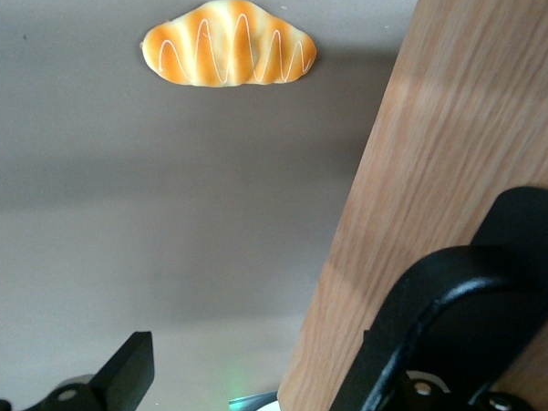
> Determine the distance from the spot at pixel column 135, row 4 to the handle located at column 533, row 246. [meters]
0.290 meters
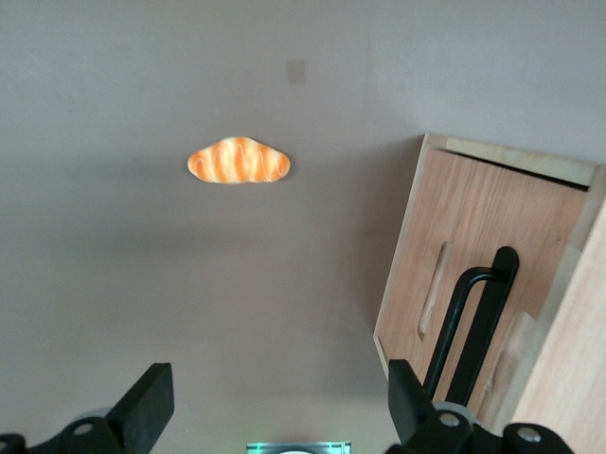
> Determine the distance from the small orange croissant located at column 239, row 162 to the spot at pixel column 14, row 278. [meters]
0.410 meters
